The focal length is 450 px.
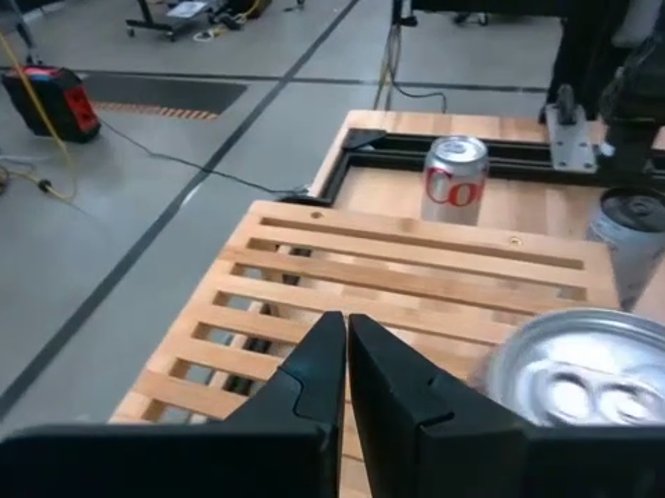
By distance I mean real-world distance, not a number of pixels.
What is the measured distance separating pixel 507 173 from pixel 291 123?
2.096 m

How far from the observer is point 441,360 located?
244 mm

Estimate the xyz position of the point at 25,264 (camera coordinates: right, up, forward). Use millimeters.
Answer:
(-1338, -70, 1862)

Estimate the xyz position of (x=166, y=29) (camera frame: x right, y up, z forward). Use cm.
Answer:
(-147.5, 195.3, 390.1)

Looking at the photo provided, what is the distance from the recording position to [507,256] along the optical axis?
0.993 feet

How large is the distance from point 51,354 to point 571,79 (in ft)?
5.566

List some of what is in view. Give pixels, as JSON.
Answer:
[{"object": "shelf slats", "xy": [412, 270]}]

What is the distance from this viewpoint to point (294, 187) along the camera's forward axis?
2122 millimetres

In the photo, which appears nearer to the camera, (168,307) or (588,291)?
(588,291)

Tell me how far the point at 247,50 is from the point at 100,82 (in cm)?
113.9

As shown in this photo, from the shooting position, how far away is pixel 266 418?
58mm

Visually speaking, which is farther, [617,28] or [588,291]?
[617,28]

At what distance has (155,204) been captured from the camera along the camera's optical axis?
6.921ft

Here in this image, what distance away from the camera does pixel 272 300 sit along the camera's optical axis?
0.281 m

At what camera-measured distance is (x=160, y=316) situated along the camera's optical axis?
160.3 cm

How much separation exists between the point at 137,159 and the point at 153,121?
0.444 m

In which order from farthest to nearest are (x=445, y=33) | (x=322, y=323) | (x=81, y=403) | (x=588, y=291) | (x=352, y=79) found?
(x=445, y=33) → (x=352, y=79) → (x=81, y=403) → (x=588, y=291) → (x=322, y=323)

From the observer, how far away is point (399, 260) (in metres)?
0.302
